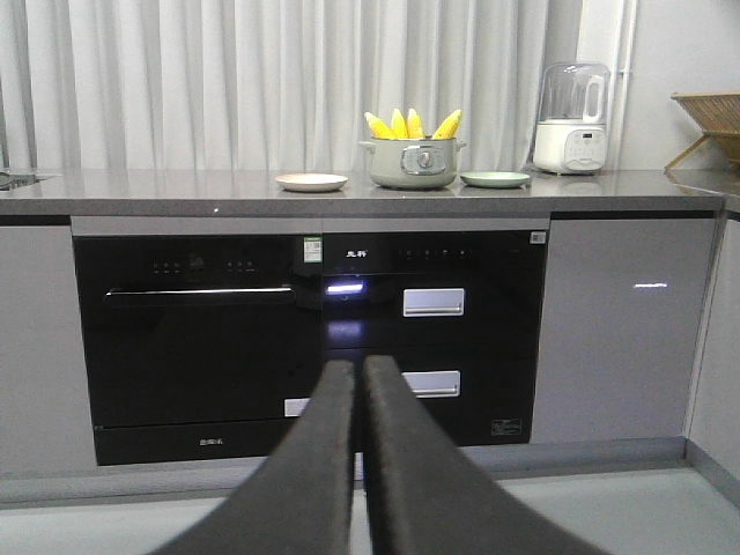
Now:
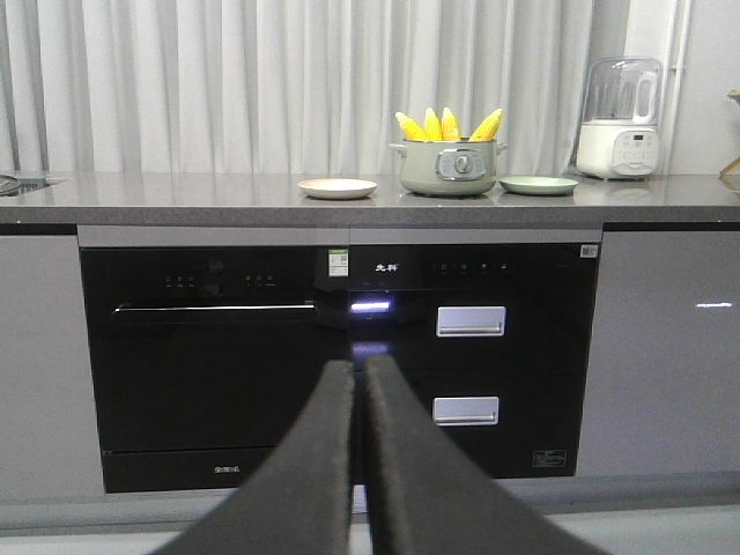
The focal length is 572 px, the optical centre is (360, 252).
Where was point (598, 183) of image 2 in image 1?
[552, 177]
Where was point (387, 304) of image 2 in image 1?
[358, 287]
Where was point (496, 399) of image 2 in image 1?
[458, 373]
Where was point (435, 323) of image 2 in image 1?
[401, 304]
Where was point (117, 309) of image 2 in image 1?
[108, 293]
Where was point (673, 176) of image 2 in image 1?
[622, 171]
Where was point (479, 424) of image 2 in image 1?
[442, 396]
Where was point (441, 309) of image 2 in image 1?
[406, 291]
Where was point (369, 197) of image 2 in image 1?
[340, 189]
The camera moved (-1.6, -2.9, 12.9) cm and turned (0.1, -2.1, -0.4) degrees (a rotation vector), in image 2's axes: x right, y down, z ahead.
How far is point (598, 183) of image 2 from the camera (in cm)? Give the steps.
In image 1: (552, 177)
Lens distortion: small
Corrected for the turn = (552, 177) rotated by (-0.1, 2.1, 0.4) degrees = (576, 178)
Shift in x = 576 - 598 = -22 px
Pixels from centre = 576 - 360 = 216 px
Depth = (focal length × move right - pixels from centre × move ahead) / shift = (572 × (-1.6) - 216 × 12.9) / (-22) = (-915.2 - 2786.4) / (-22) = -3701.6 / (-22) = 168.3 cm
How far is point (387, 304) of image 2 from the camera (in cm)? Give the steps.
In image 1: (358, 287)
Lens distortion: small
Corrected for the turn = (358, 287) rotated by (-0.1, 2.1, 0.4) degrees = (379, 288)
Shift in y = 288 - 304 = -16 px
Pixels from centre = 288 - 252 = 36 px
Depth = (focal length × move down - pixels from centre × move ahead) / shift = (572 × (-2.9) - 36 × 12.9) / (-16) = (-1658.8 - 464.4) / (-16) = -2123.2 / (-16) = 132.7 cm
